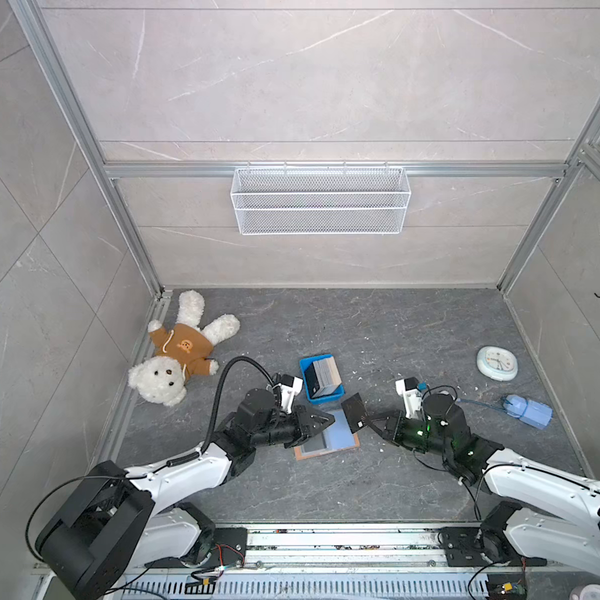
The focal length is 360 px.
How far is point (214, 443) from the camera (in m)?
0.626
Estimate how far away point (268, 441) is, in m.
0.716
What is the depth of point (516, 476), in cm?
55.5
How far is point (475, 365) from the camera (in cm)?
103.3
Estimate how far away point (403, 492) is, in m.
0.824
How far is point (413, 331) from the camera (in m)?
1.118
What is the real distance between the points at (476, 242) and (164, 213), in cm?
95.2
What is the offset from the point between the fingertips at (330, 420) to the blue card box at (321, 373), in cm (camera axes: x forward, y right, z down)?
16.1, -1.8, -8.1
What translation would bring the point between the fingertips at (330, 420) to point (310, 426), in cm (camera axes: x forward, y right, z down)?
-5.9, -4.3, -0.5
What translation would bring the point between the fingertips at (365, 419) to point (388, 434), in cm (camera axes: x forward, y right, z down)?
-9.6, 3.1, 0.3
